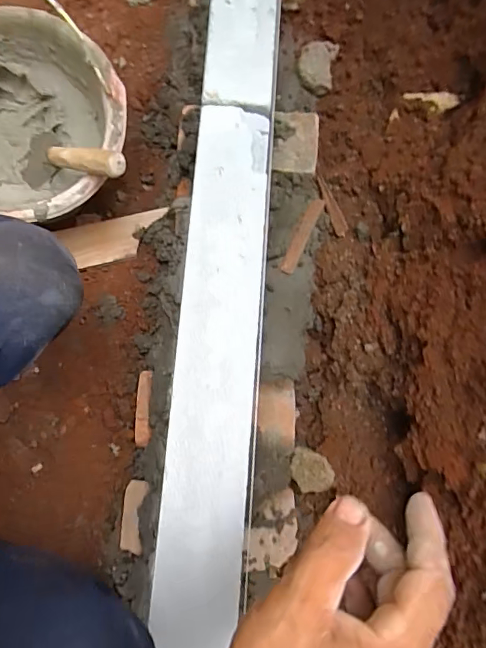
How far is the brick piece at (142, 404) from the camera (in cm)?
67.1
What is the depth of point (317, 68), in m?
0.771
